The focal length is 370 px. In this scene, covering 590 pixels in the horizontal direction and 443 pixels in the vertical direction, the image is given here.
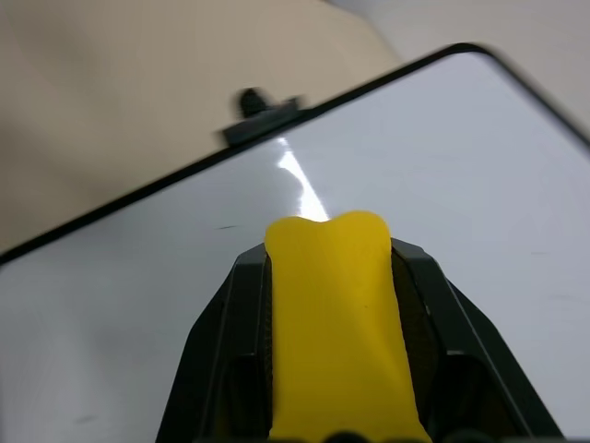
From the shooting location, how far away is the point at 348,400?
2.71 inches

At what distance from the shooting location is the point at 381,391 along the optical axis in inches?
2.74

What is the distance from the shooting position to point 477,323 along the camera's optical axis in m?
0.066

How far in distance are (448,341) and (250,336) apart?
0.110 feet

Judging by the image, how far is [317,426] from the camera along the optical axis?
0.068 m

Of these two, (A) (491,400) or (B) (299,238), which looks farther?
(B) (299,238)

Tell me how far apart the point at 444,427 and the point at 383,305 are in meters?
0.025

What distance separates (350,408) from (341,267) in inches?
1.16

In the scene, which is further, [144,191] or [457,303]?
[144,191]

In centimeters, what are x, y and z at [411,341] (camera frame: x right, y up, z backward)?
(2.4, -2.4, -7.1)

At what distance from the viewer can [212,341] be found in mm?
64

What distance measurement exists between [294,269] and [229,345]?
0.091 ft

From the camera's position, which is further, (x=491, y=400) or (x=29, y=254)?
(x=29, y=254)

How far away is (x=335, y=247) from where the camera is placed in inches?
3.47

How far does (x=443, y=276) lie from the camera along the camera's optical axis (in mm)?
77

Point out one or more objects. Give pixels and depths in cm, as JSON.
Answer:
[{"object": "eraser", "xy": [337, 313], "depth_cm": 7.8}]

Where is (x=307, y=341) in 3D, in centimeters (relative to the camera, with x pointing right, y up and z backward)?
(0.4, -2.5, -7.5)

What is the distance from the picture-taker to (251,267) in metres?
0.082
